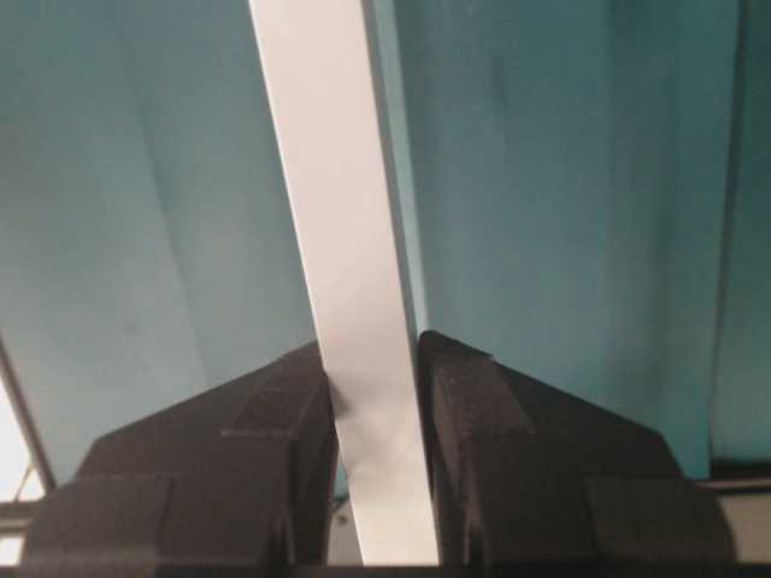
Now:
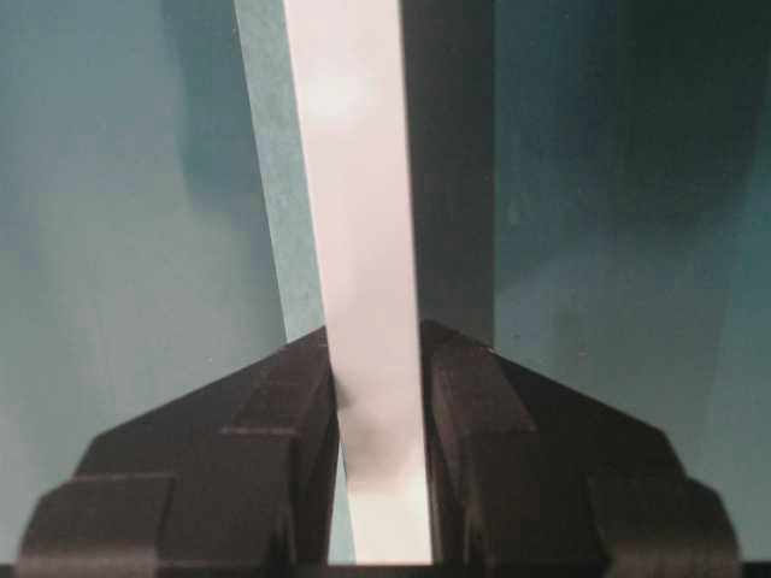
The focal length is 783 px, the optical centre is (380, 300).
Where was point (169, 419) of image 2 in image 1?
on the gripper
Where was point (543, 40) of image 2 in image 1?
out of view
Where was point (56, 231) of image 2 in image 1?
hidden
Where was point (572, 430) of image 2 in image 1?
on the gripper
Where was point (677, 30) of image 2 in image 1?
out of view
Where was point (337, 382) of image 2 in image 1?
moved
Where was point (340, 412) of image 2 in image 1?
moved
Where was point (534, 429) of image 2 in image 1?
on the gripper
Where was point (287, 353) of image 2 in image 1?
on the gripper
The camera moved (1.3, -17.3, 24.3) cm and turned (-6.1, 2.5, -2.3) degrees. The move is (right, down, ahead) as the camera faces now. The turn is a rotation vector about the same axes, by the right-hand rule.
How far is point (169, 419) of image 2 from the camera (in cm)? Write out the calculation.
In image 1: it moves with the camera, so can't triangulate
Depth ≈ 9.5 cm
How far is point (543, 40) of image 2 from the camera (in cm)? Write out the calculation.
In image 1: out of view, so can't triangulate
Depth ≈ 14.8 cm
